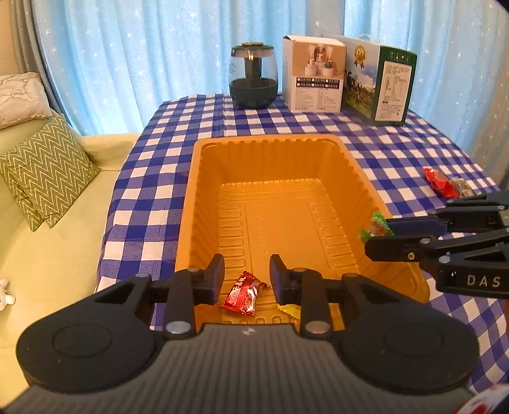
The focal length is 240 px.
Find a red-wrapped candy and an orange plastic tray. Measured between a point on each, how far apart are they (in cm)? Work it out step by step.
Red-wrapped candy: pixel (243, 293), depth ~ 21.9 cm
Orange plastic tray: pixel (267, 139), depth ~ 32.8 cm
Gap across the image ~ 18.0 cm
Depth gap = 32.8 - 21.9 = 10.9 cm
Straight-line distance = sqrt(gap across the image**2 + depth gap**2) = sqrt(18.0**2 + 10.9**2) = 21.0 cm
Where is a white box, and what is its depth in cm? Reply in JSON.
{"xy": [313, 76], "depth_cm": 49.1}
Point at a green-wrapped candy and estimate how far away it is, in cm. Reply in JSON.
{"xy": [377, 226], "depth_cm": 16.2}
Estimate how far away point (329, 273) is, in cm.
24.5
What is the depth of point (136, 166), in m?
0.40
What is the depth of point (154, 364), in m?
0.04
